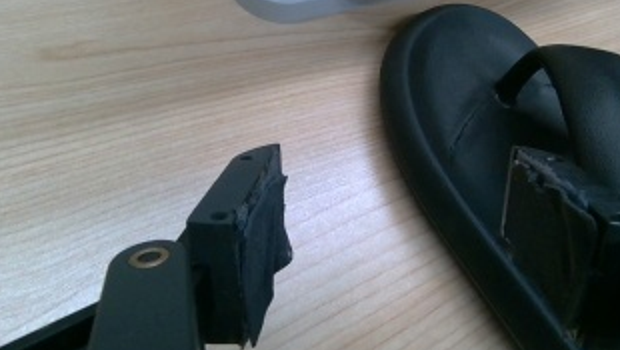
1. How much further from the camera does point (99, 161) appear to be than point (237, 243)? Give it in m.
0.086 m
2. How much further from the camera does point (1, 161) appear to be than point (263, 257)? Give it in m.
0.065 m
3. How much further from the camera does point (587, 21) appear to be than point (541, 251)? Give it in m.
0.186 m
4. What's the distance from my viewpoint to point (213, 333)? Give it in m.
0.080 m
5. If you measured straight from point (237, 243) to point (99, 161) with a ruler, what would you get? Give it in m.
0.107 m
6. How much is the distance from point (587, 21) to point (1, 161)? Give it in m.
0.328 m
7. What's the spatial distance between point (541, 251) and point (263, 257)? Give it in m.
0.058 m
